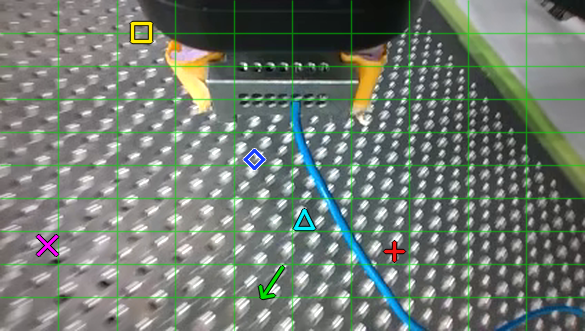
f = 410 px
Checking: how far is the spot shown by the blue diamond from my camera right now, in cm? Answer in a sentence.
In camera coordinates, the spot shown by the blue diamond has a depth of 29.5 cm.
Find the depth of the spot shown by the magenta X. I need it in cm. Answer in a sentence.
The spot shown by the magenta X has a depth from the camera of 22.1 cm.
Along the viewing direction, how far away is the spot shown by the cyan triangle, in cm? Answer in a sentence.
The estimated depth of the spot shown by the cyan triangle from the camera is 27.8 cm.
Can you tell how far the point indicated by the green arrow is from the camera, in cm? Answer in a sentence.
From the lens, the point indicated by the green arrow is about 24.0 cm away.
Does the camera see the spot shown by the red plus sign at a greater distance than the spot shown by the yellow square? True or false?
False
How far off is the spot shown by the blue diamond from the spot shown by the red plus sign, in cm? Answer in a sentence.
Taking depth into account, the spot shown by the red plus sign and the spot shown by the blue diamond are 11.6 cm apart.
